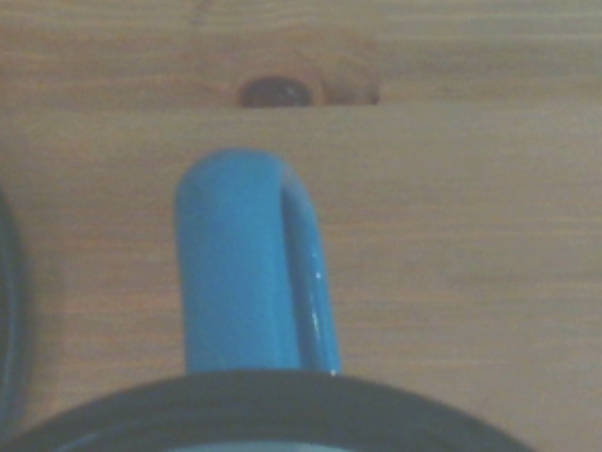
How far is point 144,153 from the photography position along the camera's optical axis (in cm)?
32.2

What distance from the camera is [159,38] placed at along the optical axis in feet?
1.076

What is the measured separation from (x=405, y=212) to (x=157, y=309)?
0.067 m

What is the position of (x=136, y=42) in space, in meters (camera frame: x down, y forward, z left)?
(-0.048, 0.327, 0.043)

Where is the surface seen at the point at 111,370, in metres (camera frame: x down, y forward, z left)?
(0.035, 0.312, 0.046)

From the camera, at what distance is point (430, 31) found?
13.02 inches

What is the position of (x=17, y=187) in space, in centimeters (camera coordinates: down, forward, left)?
(-1.0, 31.9, 7.1)

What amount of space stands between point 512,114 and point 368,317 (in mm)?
67

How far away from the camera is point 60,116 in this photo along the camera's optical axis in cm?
32.3

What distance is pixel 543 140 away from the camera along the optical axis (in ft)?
1.069

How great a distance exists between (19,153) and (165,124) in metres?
0.037

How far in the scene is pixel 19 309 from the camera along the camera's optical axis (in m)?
0.306

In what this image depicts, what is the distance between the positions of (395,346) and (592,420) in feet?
0.172

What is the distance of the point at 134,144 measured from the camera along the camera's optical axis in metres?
0.322

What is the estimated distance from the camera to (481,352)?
31.5cm

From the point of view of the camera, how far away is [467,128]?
0.326m

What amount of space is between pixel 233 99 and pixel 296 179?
0.039 metres

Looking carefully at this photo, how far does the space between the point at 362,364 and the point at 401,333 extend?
1.2 cm
